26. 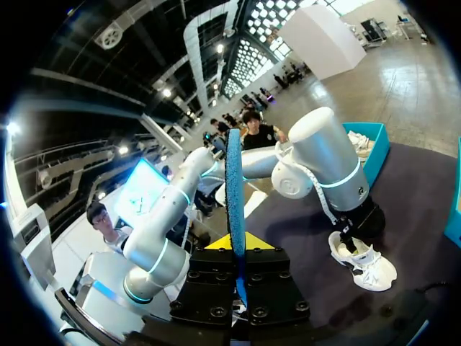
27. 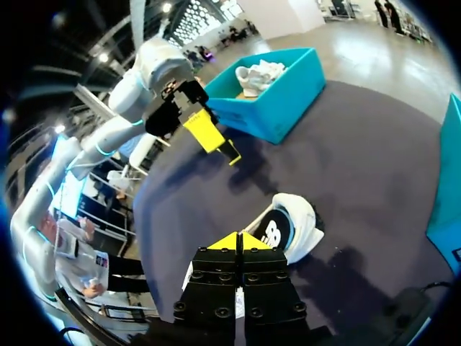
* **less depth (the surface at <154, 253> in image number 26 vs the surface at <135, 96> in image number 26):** The surface at <154, 253> in image number 26
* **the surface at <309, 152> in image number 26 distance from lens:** 0.22m
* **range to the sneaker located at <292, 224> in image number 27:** 0.17m
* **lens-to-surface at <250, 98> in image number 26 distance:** 6.78m
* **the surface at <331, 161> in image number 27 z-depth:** 0.27m
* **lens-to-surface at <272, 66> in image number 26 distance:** 5.90m
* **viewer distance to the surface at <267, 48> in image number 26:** 5.18m
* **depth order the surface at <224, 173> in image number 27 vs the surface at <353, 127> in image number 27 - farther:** The surface at <224, 173> in image number 27
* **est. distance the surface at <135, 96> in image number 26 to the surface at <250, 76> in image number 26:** 5.52m
